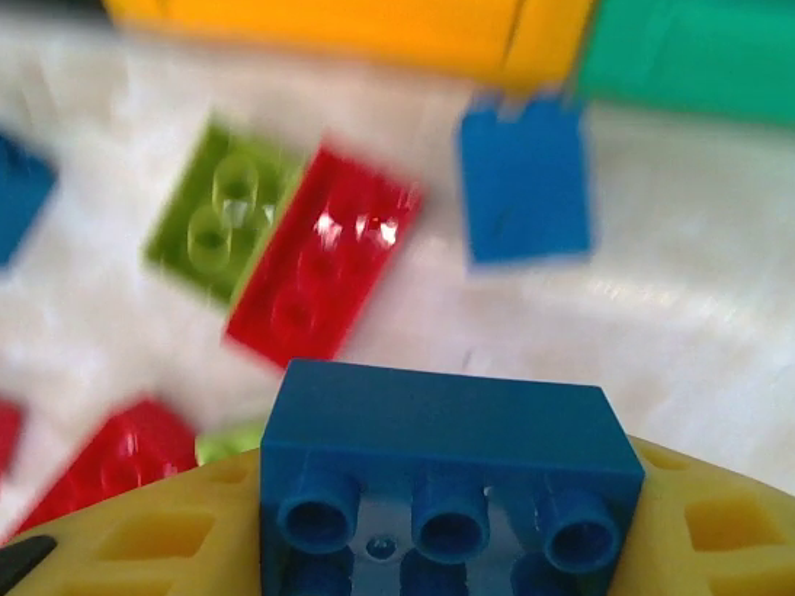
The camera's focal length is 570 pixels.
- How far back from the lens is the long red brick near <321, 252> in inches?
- 6.2 inches
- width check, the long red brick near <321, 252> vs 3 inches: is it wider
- no
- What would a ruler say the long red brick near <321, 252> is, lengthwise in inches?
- 2.4 inches
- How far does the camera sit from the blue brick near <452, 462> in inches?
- 2.7 inches
